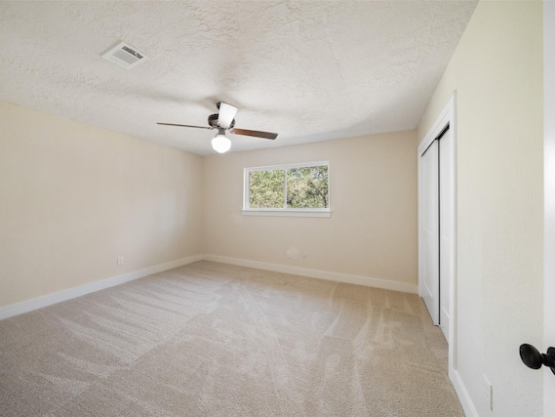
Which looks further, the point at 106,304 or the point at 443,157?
the point at 106,304

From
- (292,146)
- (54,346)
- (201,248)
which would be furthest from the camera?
(201,248)

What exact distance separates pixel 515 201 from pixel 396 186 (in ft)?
8.08

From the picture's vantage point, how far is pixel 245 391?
4.77 ft

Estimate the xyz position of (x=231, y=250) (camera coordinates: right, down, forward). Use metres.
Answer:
(-1.01, 0.90, 4.55)

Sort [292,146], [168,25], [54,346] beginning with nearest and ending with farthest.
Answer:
[168,25], [54,346], [292,146]

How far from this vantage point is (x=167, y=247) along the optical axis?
13.5 ft

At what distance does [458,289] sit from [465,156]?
91cm

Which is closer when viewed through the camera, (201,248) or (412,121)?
(412,121)

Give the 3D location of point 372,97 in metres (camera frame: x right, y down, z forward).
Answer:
(0.98, -1.17, 2.29)

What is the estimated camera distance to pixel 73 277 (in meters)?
2.79

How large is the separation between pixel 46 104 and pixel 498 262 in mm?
4164

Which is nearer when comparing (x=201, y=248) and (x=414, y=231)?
(x=414, y=231)

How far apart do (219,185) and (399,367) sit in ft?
13.5

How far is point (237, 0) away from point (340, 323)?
2.80 metres

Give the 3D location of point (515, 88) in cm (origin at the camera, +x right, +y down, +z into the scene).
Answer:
(100, -51, 95)

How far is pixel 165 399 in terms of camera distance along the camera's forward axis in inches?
53.5

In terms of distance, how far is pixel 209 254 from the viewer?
4796 mm

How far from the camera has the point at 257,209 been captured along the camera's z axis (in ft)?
14.2

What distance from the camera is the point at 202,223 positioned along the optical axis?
16.1ft

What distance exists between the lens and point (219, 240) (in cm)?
468

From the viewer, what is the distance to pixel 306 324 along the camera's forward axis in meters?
2.29

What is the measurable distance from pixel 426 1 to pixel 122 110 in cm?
300
